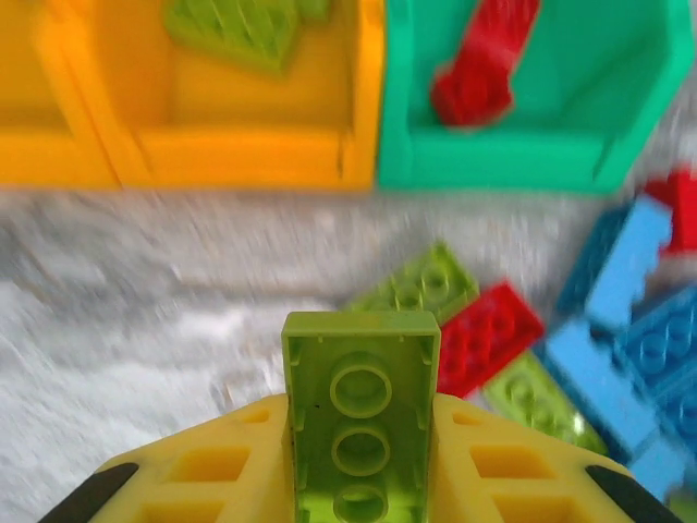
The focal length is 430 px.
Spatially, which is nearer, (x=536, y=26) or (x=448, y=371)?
(x=448, y=371)

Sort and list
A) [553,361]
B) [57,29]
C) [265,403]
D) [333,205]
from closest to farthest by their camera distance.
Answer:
[265,403]
[57,29]
[553,361]
[333,205]

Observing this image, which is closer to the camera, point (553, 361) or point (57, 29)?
point (57, 29)

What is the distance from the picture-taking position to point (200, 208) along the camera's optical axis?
23.3 centimetres

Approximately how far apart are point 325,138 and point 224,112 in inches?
3.09

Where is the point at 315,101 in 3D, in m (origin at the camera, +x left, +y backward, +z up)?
(0.021, -0.237, 0.089)

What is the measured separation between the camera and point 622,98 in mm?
191

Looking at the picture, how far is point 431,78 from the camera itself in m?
0.240

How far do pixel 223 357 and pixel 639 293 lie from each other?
8.26 inches

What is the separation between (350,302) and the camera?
0.229 m

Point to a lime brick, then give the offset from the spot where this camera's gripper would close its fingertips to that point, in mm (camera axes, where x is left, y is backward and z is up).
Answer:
(362, 371), offset (0, 7, 13)

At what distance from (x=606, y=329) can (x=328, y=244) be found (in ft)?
0.477

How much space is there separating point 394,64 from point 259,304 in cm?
13.5

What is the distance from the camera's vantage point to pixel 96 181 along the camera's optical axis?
0.201m

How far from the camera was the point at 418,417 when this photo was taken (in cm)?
8.7

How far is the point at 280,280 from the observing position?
9.04 inches

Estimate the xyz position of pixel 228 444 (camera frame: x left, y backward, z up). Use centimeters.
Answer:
(2.1, -7.0, -3.0)

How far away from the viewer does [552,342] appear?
198 mm
